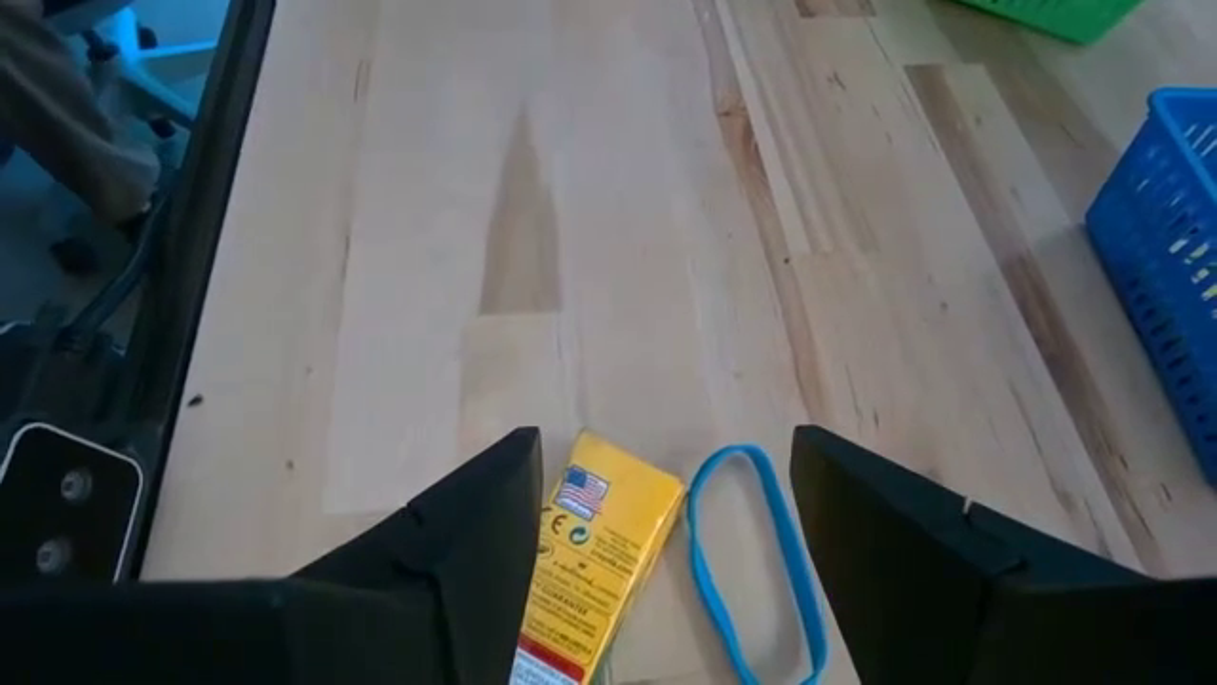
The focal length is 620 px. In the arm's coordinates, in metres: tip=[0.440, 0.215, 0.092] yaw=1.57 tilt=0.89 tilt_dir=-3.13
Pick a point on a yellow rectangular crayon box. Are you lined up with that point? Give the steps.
Yellow rectangular crayon box: pixel (611, 510)
Going straight down, the gripper lands at: (662, 551)
Gap right in the image ≈ -0.016 m
Gap up in the image ≈ 0.011 m
Image right, in the arm's axes = (cos(yaw), sin(yaw)) = (cos(1.57), sin(1.57)) = (0.001, 1.000)
Image up, in the arm's axes = (-sin(yaw), cos(yaw)) = (-1.000, 0.001)
Move = gap right × image right + gap up × image up = -0.016 × (0.001, 1.000) + 0.011 × (-1.000, 0.001) = (-0.011, -0.016) m
New position = tip + move = (0.440, 0.215) + (-0.011, -0.016) = (0.429, 0.199) m
Length of the move = √((-0.011)² + (-0.016)²) = 0.019 m
Lined up (within 0.02 m)? 0.019 < 0.02, so yes
